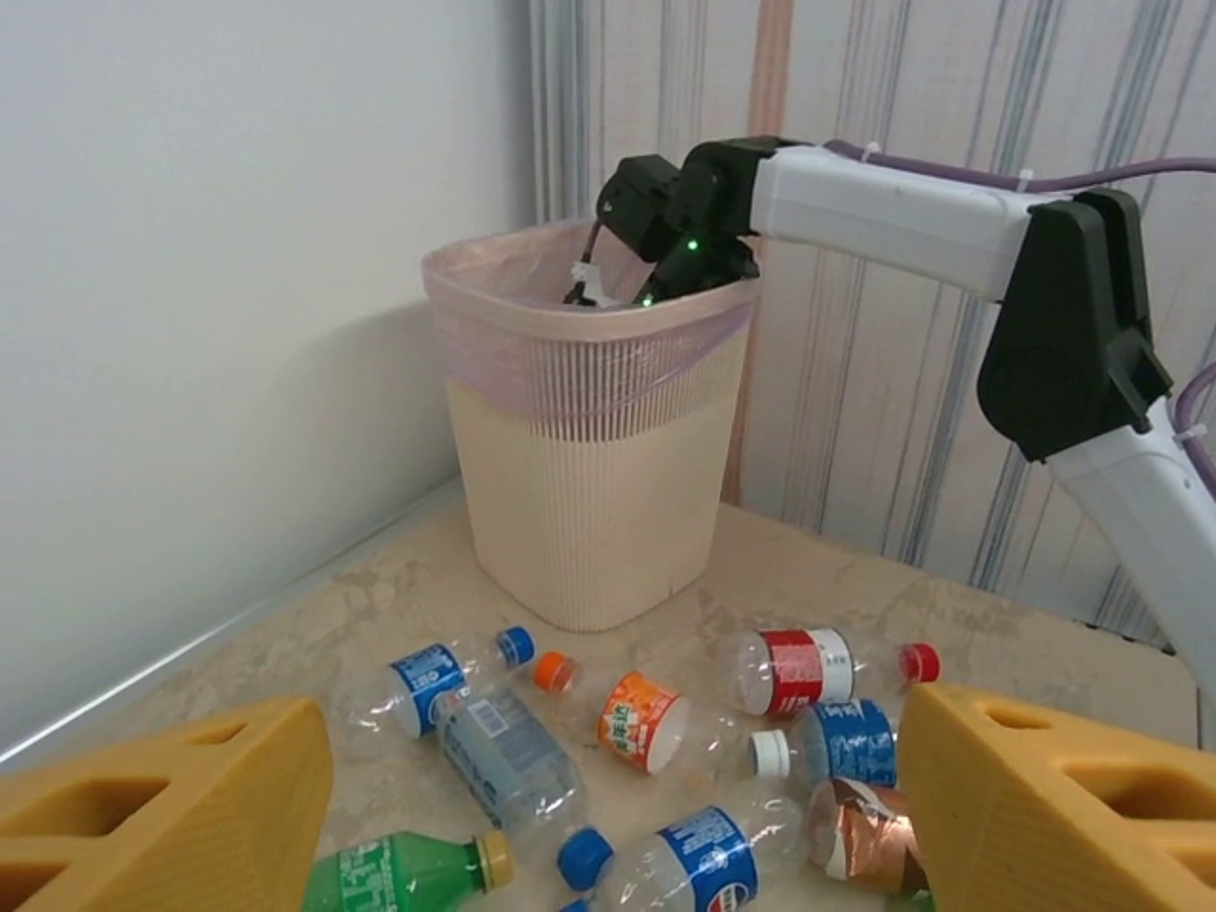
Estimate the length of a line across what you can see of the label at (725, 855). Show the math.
True span ≈ 4.0 cm
Endpoints: (688, 874), (749, 844)
Span in pixels = √((749 − 688)² + (874 − 844)²) = 68 px
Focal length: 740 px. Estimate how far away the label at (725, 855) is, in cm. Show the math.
Distance = focal length × true span ÷ span in pixels = 740 × 4.0 ÷ 68 = 43.5 cm
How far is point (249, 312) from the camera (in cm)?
69.0
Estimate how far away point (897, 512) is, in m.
0.81
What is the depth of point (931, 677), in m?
0.58
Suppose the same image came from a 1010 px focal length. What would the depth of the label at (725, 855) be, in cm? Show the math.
Distance = focal length × true span ÷ span in pixels = 1010 × 4.0 ÷ 68 = 59.4 cm
